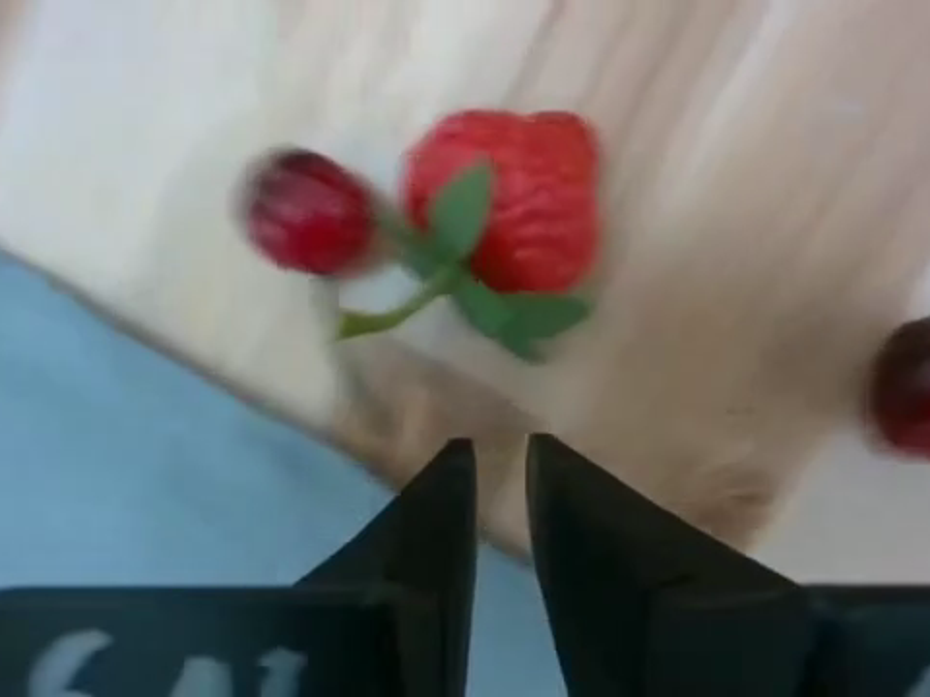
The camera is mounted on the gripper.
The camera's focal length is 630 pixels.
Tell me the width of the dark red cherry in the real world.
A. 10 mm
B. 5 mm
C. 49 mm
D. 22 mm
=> D
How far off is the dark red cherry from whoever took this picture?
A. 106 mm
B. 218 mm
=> A
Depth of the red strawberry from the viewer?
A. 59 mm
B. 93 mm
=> B
